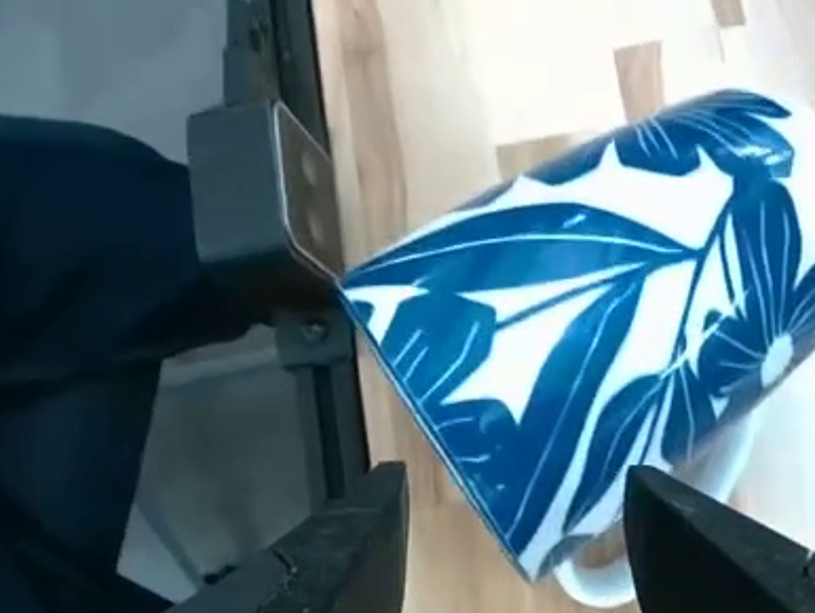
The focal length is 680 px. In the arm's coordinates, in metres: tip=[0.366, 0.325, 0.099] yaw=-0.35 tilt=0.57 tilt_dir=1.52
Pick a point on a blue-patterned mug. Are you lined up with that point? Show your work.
Blue-patterned mug: at (588, 318)
Going straight down, the gripper lands at: (526, 492)
Offset right in the image ≈ 0.011 m
Offset up in the image ≈ 0.030 m
Image right, in the arm's axes = (cos(yaw), sin(yaw)) = (cos(-0.35), sin(-0.35)) = (0.939, -0.343)
Image up, in the arm's axes = (-sin(yaw), cos(yaw)) = (0.343, 0.939)
Move = offset right · image right + offset up · image up = 0.011 · (0.939, -0.343) + 0.030 · (0.343, 0.939) = (0.021, 0.024) m
Target = tip + move = (0.366, 0.325) + (0.021, 0.024) = (0.387, 0.349) m
Length of the move = √(0.021² + 0.024²) = 0.032 m
Lined up (within 0.02 m)? 0.032 ≥ 0.02, so no
